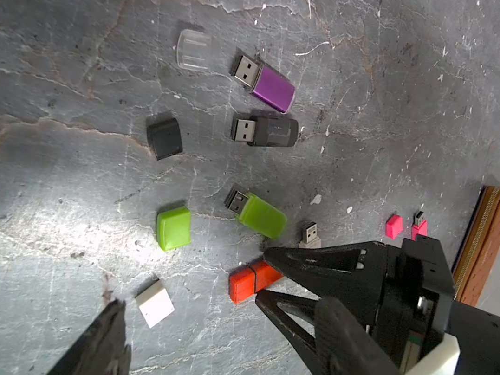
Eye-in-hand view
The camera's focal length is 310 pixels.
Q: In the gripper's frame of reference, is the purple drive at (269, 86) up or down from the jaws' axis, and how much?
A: Up 1.4 inches.
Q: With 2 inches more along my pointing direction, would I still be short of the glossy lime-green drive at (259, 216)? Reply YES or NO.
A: YES.
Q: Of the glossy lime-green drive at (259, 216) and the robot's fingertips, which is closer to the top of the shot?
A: The glossy lime-green drive at (259, 216).
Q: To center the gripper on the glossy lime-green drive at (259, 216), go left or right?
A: Right.
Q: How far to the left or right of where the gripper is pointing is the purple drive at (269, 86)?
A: Right 1.0 inches.
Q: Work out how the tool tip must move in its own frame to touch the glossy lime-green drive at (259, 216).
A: Right 0.9 inches; down 1.6 inches; forward 3.8 inches.
